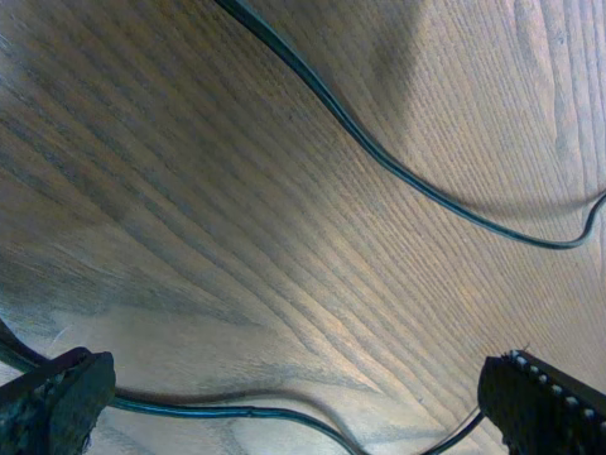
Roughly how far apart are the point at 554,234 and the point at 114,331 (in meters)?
0.28

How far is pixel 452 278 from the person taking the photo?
0.775ft

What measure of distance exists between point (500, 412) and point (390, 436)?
189 millimetres

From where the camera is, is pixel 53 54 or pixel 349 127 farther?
pixel 349 127

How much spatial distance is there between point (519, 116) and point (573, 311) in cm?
22.2

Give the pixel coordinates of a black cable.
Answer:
(222, 407)

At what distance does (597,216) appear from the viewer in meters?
0.31

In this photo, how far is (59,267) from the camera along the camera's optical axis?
0.12m

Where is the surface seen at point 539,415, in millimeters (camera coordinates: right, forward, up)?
(47, 81, -37)

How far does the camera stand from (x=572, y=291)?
335 millimetres

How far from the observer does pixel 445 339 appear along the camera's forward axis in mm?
255

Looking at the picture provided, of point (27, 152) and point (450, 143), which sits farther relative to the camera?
point (450, 143)

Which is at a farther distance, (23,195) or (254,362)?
(254,362)

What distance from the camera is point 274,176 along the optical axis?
0.498 feet

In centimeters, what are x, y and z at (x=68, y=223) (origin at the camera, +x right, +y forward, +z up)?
(-7.0, 12.1, 0.1)

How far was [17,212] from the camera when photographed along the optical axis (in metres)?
0.11

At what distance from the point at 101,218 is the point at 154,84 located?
0.04 m

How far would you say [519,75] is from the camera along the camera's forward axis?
0.20 meters
